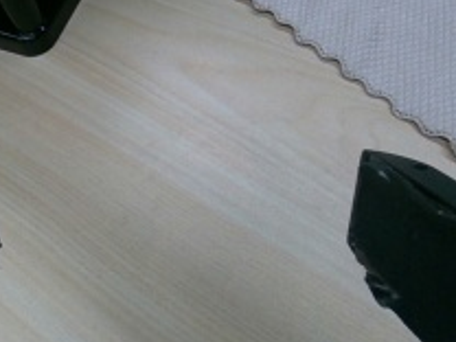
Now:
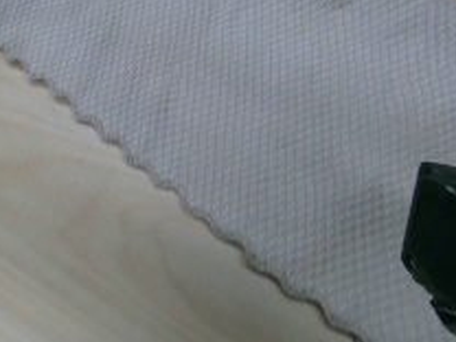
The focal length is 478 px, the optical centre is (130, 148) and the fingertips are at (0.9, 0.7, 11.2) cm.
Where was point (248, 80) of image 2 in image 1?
[446, 23]
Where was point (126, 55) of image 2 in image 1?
out of view
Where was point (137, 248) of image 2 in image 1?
[354, 138]
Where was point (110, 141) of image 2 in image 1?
[329, 59]
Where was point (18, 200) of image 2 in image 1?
[251, 97]
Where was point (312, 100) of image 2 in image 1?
out of view
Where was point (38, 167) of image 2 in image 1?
[265, 75]
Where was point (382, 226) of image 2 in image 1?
out of view
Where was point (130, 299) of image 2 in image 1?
[350, 173]
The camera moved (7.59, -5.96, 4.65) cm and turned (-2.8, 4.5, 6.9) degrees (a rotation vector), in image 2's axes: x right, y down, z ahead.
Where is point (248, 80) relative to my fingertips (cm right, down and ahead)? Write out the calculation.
Same point in image 1: (446, 23)
Lens distortion: small
With the camera's turn undone = (446, 23) rotated by (2.8, -4.5, -6.9) degrees = (381, -30)
Parallax in x = 381 - 248 = 133 px
Pixels from centre = 381 - 130 = 251 px
Depth = (focal length · move right - pixels from centre · move ahead) / parallax = (478 · 7.59 - 251 · 4.65) / 133 = (3628.02 - 1167.15) / 133 = 2460.87 / 133 = 18.5 cm
Right of the camera = (x - centre x) · depth / focal length = (248 - 130) · 18.5 / 478 = 4.6 cm
Down from the camera = (y - centre y) · depth / focal length = (80 - 148) · 18.5 / 478 = -2.6 cm
Offset = (right, down, depth) - fingertips = (4.6, -2.6, 18.5) - (0.9, 0.7, 11.2) = (3.7, -3.3, 7.3) cm
Would closing now pinch that exact spot? no
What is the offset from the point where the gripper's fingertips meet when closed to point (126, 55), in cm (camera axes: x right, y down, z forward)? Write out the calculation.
Same point in image 1: out of view, so can't triangulate
Depth ≈ 19.2 cm
Right of the camera = (x - centre x) · depth / focal length = (126 - 130) · 19.2 / 478 = -0.2 cm
Down from the camera = (y - centre y) · depth / focal length = (55 - 148) · 19.2 / 478 = -3.7 cm
Offset = (right, down, depth) - fingertips = (-0.2, -3.7, 19.2) - (0.9, 0.7, 11.2) = (-1.1, -4.4, 8.0) cm
Would closing now pinch that exact spot? no
